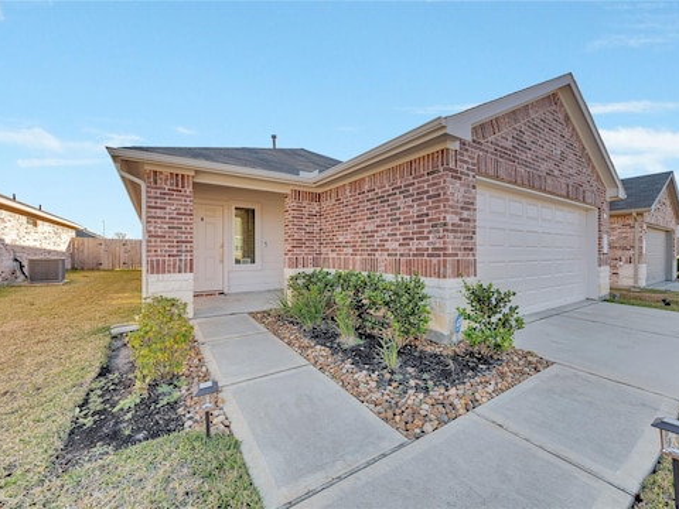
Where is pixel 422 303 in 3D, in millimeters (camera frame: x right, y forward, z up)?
(1125, 4052, -645)

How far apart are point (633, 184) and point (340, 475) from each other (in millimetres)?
16296

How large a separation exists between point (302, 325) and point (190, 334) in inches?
81.7

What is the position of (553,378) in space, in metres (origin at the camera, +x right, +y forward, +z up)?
(2.27, 3.12, -1.30)

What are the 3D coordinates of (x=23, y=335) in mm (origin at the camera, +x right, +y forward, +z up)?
(-4844, 5102, -1254)

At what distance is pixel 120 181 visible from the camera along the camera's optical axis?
6.87 meters

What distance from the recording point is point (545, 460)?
1.94m

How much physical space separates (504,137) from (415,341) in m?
3.59

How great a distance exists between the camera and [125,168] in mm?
5766

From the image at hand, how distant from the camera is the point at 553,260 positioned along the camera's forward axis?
622 cm

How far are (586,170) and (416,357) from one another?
6327 mm

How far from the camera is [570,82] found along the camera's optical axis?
561cm

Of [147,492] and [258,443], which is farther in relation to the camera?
[258,443]

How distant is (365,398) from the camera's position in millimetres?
2840

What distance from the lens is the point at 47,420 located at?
8.64 feet

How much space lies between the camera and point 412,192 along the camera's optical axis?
461cm

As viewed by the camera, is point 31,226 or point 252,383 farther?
point 31,226

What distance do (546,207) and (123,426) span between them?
23.7 ft

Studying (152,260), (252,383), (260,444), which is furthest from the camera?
(152,260)

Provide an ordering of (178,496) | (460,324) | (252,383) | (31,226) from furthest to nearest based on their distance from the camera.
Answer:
(31,226) → (460,324) → (252,383) → (178,496)

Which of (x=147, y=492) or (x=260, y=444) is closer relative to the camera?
(x=147, y=492)

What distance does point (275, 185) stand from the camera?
265 inches

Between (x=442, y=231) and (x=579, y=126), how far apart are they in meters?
4.98
